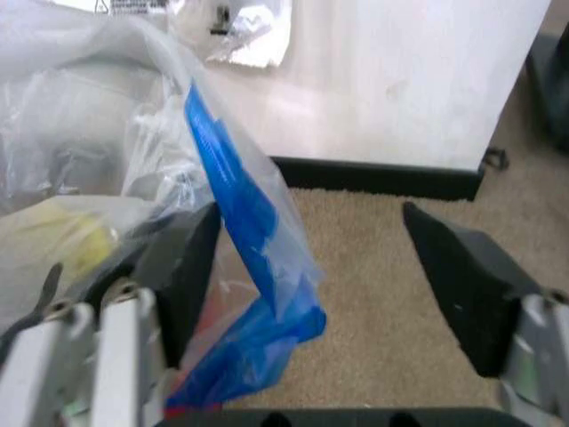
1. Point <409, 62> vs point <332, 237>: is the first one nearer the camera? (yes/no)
yes
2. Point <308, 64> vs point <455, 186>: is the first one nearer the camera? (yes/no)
yes
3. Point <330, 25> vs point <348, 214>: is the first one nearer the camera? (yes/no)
yes
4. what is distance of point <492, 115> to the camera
It's 45.2 cm away.
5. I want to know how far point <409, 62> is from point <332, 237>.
I get 23.0 cm.
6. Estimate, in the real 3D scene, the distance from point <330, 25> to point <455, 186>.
roughly 31.8 cm
